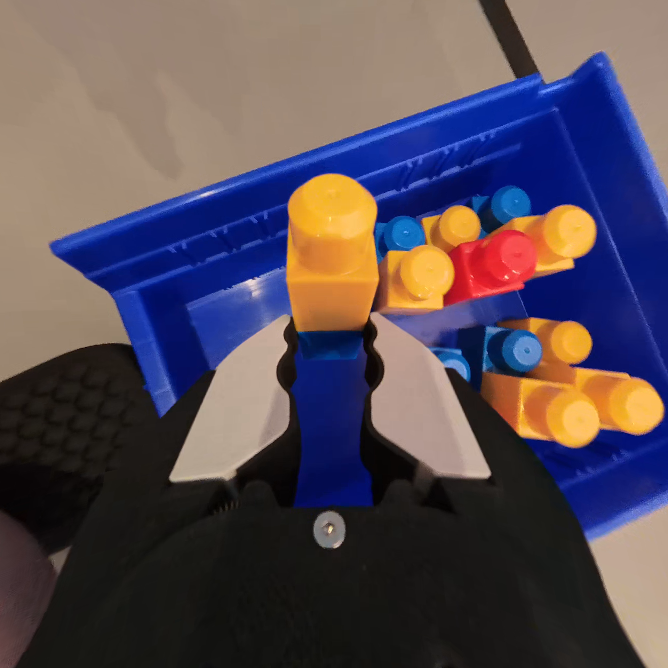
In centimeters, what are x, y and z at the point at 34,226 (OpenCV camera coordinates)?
(-23.5, -8.4, 22.0)

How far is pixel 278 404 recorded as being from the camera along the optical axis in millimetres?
80

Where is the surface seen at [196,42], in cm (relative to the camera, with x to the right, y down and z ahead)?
(-11.4, -24.1, 23.2)

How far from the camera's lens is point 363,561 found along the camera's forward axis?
4.6 cm

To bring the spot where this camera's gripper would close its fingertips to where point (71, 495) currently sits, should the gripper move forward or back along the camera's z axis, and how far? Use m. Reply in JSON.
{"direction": "forward", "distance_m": 0.050}

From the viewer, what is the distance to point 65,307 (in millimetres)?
219

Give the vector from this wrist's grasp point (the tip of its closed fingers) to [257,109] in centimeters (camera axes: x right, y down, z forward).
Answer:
(-6.2, -18.0, 8.8)

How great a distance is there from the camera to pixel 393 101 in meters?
0.240

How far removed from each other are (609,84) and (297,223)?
182mm

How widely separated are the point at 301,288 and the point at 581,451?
19.8 cm

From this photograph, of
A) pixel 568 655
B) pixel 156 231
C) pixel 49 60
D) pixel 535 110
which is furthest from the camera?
pixel 49 60

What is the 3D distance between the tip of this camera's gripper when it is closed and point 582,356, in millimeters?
163

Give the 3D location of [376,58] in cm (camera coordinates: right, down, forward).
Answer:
(3.7, -23.6, 24.0)

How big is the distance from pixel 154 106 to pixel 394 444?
310 millimetres

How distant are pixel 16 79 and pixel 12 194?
0.306 feet

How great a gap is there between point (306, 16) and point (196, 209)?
0.240m

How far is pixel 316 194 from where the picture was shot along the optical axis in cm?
8.2

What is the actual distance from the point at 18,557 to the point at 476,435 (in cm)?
27.2

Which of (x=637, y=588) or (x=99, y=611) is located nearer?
(x=99, y=611)

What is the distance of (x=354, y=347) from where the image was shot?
14.5 centimetres

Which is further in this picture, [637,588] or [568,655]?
[637,588]

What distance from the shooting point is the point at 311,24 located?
238 millimetres

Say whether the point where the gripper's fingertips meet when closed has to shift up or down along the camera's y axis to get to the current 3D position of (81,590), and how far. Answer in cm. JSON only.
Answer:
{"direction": "down", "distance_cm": 4.9}

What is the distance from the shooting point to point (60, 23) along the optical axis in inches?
8.91

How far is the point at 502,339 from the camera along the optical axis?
0.595 ft

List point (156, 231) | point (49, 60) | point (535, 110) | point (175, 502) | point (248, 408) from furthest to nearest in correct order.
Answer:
point (49, 60) > point (535, 110) > point (156, 231) > point (248, 408) > point (175, 502)
